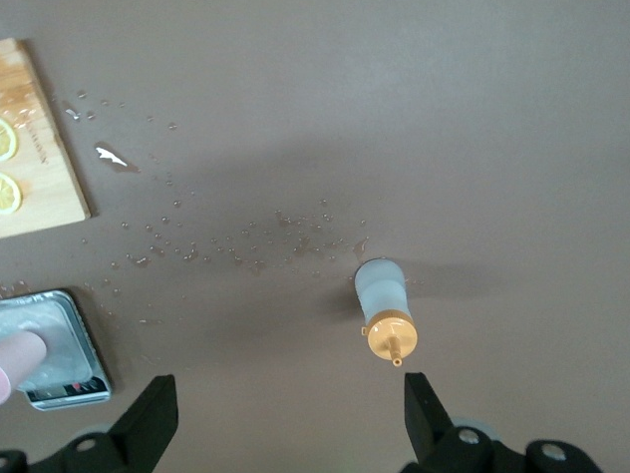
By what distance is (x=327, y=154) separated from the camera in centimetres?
51.5

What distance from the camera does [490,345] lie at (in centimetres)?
58.5

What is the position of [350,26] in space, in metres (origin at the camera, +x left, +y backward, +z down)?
(-0.043, -0.467, -0.255)

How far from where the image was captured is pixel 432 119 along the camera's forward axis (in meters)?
0.493

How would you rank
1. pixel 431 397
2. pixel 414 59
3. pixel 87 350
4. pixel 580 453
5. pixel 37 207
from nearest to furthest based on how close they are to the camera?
pixel 580 453
pixel 431 397
pixel 414 59
pixel 37 207
pixel 87 350

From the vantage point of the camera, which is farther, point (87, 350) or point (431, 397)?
point (87, 350)

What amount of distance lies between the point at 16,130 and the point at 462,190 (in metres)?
0.602

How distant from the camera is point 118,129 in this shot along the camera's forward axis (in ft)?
1.715

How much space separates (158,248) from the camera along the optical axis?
1.878ft

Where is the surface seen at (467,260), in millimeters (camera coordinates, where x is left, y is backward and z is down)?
(-217, -547, 35)

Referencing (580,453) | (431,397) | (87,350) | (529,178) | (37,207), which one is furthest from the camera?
(87,350)

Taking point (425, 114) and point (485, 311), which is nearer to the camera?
point (425, 114)

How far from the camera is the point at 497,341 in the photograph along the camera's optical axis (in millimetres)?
583

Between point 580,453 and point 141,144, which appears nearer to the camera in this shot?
point 580,453

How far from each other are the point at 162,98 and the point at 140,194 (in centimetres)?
13.7

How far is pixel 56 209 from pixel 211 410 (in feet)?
1.322

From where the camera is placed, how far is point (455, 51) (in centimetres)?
46.7

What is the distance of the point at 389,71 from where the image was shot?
0.479 m

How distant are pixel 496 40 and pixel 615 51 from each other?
0.460 ft

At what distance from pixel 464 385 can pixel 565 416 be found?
176 millimetres

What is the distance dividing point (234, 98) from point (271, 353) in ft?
1.263

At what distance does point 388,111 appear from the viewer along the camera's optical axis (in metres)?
0.494

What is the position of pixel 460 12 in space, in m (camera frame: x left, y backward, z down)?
(-0.172, -0.455, -0.266)
